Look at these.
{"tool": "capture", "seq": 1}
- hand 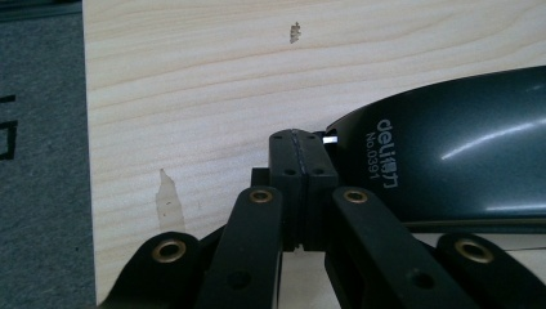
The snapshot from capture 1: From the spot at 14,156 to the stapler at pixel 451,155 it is 102.3 centimetres.
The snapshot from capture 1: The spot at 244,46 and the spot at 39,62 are 104.7 centimetres apart.
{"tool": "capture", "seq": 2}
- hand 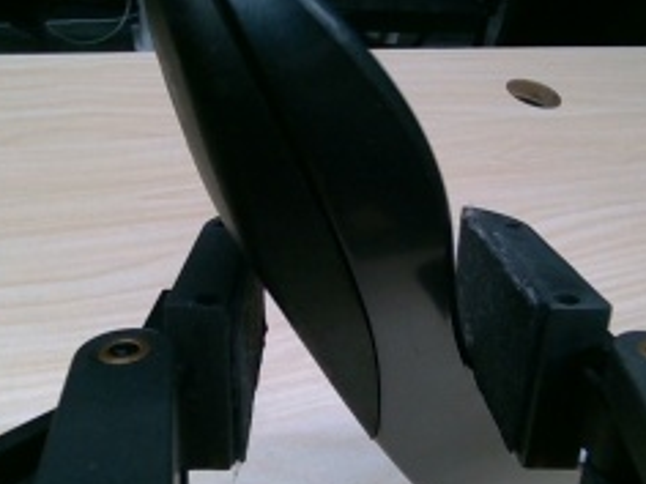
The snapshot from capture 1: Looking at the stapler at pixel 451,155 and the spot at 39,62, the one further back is the spot at 39,62.
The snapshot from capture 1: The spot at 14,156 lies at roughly 76.2 centimetres from the camera.
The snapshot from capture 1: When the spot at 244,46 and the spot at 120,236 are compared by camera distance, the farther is the spot at 244,46.
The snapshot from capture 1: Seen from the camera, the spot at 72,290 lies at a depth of 66.2 centimetres.
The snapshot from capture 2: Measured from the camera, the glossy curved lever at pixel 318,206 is 7.5 centimetres away.
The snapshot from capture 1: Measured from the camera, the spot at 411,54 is 15.8 centimetres away.
